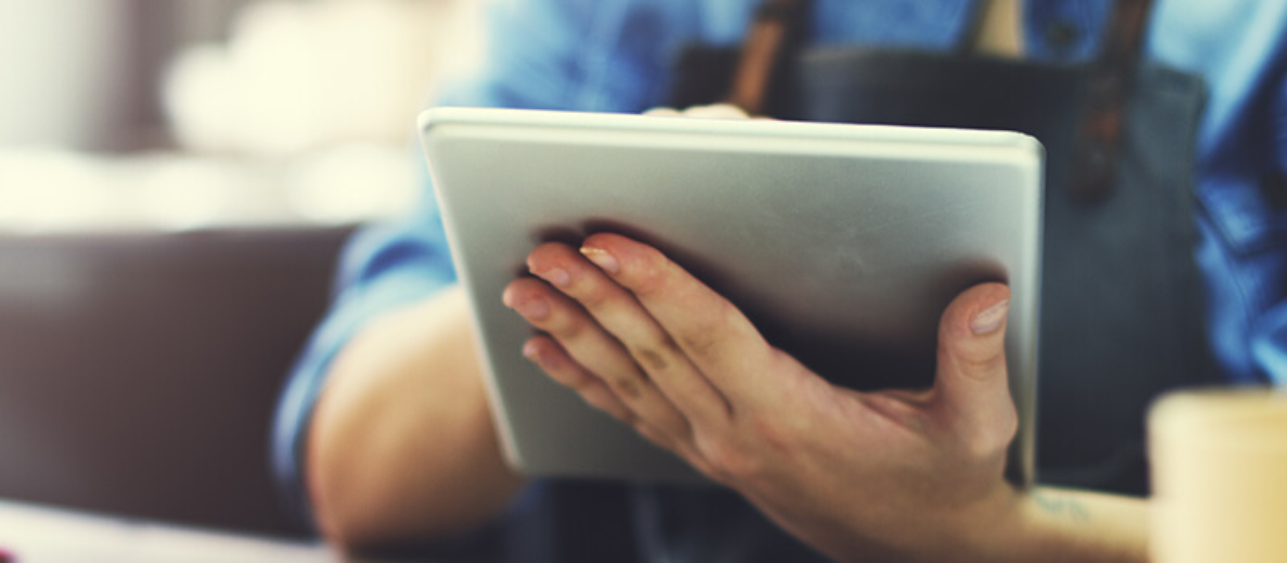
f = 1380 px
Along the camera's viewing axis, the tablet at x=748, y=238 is 53.9 cm out.
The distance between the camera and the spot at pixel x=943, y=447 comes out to 59.7 cm.
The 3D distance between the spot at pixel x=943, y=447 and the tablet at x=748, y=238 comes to 13.8 cm.
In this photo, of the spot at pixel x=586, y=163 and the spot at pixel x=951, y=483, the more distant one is the spot at pixel x=951, y=483.
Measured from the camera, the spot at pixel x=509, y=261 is 58.5 cm away.
